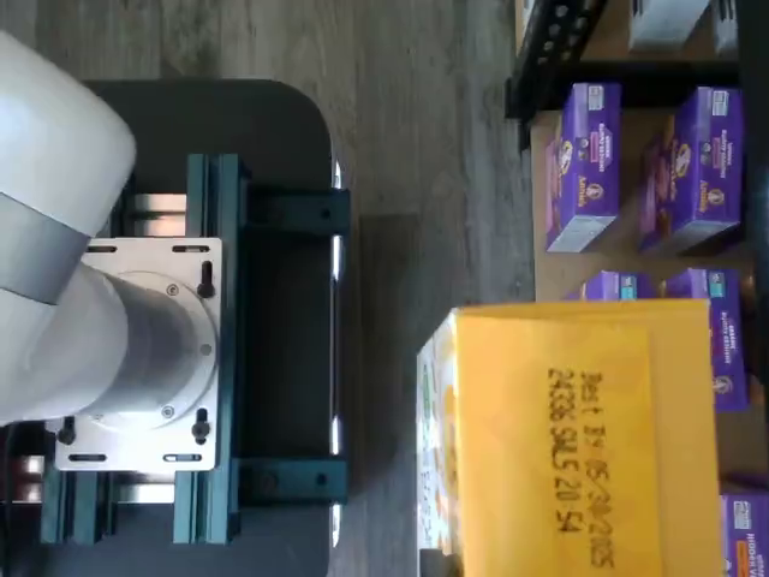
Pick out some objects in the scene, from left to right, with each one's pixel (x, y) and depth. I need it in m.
black metal shelf frame: [548, 63], 0.862 m
purple box: [584, 200], 0.735 m
purple box: [606, 286], 0.726 m
purple box: [692, 173], 0.743 m
purple box: [720, 286], 0.713 m

